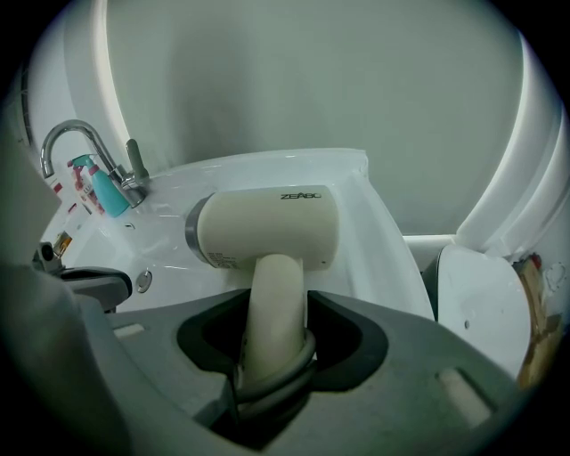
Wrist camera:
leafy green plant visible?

No.

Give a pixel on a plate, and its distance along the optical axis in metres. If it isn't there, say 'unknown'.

unknown

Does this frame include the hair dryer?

Yes.

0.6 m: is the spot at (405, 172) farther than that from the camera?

No.

